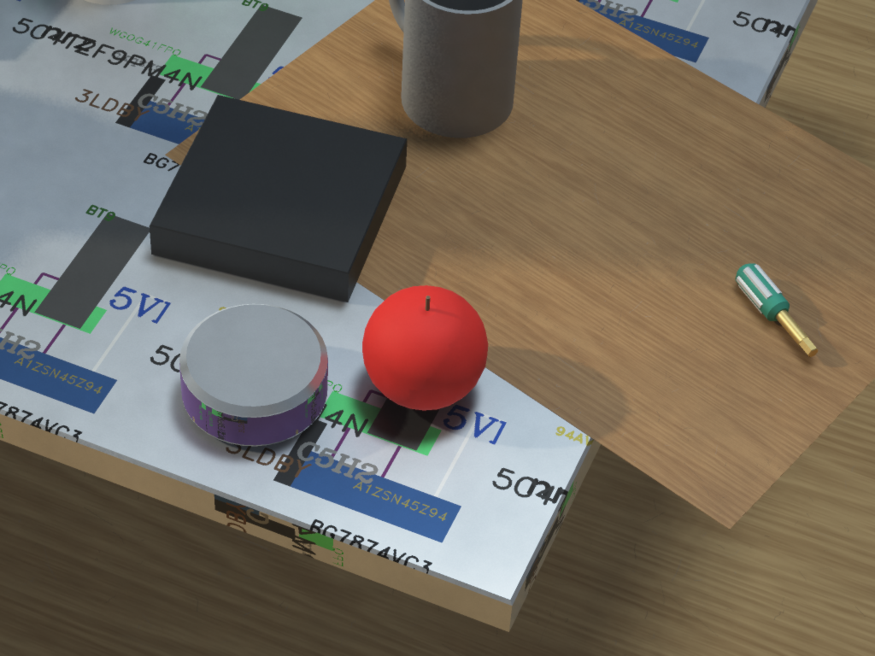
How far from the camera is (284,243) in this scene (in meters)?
1.40

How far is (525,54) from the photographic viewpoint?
1.56 m

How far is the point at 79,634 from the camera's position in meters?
1.95

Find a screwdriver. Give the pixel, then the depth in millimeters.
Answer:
(772, 302), 1395 millimeters

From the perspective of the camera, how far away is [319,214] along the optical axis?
1413 mm

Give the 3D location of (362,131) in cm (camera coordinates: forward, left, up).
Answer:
(146.3, 4.7, 12.4)

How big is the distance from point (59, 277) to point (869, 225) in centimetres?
50.7

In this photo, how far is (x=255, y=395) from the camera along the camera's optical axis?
4.287 feet

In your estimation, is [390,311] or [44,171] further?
[44,171]

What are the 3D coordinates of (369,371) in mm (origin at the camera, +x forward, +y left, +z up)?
(1327, 39, -25)

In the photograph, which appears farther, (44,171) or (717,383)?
(44,171)

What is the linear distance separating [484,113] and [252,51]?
17.1 centimetres

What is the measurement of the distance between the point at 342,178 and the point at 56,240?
18.0 centimetres

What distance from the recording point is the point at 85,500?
80.49 inches

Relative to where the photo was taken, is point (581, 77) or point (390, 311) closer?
point (390, 311)

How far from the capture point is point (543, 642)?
196.5cm

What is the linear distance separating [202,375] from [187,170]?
6.81 inches

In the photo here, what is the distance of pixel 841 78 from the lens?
96.41 inches

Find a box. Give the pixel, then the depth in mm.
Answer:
[279, 197], 1421 mm
